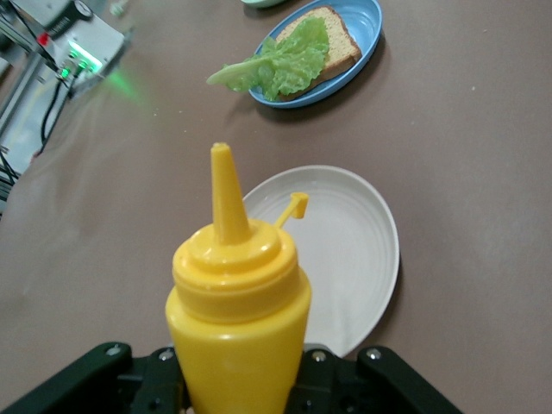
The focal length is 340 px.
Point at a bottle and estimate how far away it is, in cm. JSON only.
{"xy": [237, 311], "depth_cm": 8.8}
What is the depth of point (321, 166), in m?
0.377
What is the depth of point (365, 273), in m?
0.290
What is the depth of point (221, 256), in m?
0.092
